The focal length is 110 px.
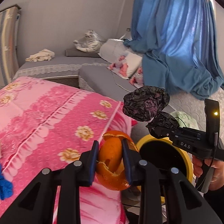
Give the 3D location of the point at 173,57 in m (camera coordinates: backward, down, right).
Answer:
(-0.956, -0.640, 0.703)

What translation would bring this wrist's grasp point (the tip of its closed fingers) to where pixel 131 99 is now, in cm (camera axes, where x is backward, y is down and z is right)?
(-11.4, -7.1, 4.7)

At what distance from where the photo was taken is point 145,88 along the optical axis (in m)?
0.251

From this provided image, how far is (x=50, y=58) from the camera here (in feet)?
4.578

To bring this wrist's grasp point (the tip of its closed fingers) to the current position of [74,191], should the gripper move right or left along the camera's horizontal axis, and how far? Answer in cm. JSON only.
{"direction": "left", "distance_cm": 1.9}

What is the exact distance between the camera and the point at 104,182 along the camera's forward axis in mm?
89

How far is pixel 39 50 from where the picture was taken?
1.502 metres

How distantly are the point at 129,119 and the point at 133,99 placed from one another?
0.805 feet

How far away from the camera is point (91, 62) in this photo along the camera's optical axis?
4.968ft

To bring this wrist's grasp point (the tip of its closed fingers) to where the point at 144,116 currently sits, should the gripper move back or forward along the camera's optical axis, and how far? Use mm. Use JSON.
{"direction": "forward", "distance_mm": 104}

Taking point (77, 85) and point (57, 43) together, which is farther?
point (57, 43)

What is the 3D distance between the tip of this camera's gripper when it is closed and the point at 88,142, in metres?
0.146

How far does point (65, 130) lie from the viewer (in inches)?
10.75

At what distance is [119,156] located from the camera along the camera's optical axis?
98 millimetres

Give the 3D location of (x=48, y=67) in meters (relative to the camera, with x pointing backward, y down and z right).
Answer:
(-1.124, -0.602, -0.830)

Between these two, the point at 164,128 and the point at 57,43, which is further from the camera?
the point at 57,43

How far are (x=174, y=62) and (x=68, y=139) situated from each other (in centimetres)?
122.5

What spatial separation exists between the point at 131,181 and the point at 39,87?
1.806ft

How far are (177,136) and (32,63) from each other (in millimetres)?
1854

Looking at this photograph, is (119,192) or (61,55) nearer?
(119,192)

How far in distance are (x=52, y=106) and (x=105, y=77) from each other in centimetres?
82.3

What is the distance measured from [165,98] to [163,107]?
0.086 feet

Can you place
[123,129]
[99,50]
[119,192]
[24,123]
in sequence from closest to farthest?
[119,192] → [24,123] → [123,129] → [99,50]

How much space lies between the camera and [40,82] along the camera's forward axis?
0.461 metres

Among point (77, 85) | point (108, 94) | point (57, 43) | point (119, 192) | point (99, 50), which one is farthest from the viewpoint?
point (99, 50)

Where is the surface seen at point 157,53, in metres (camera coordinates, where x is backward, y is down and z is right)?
(-1.063, -0.716, 0.556)

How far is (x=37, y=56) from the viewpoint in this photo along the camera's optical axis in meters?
1.253
